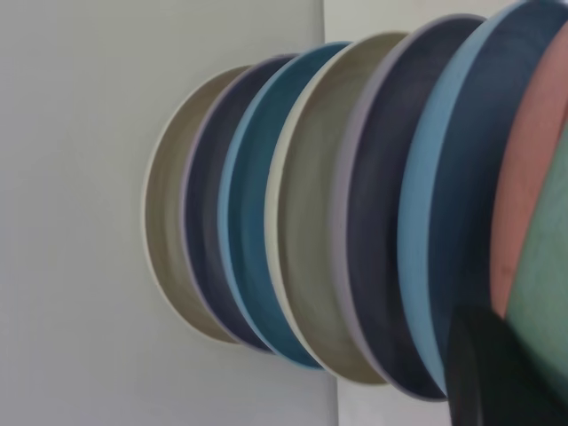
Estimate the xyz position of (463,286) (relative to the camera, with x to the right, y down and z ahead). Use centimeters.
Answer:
(6.7, 2.6, 21.0)

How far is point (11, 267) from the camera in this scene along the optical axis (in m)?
0.302

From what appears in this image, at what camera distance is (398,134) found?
239mm

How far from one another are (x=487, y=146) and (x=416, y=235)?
0.048 m

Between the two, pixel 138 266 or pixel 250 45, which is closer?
pixel 138 266

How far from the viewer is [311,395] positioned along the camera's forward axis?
1.485 ft

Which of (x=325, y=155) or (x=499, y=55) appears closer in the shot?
(x=499, y=55)

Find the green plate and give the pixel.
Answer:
(544, 293)

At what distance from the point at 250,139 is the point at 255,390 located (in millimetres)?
217

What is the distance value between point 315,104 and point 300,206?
0.164 feet

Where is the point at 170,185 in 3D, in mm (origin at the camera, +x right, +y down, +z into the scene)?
(-72, -21, 331)

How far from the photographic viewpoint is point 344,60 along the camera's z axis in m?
0.269

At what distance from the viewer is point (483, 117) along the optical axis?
0.213 metres

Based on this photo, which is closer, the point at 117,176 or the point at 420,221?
the point at 420,221

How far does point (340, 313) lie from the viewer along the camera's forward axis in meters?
0.277

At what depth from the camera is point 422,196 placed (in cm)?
20.2

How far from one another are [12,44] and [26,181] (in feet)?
0.258

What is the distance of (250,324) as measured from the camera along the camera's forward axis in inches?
11.47
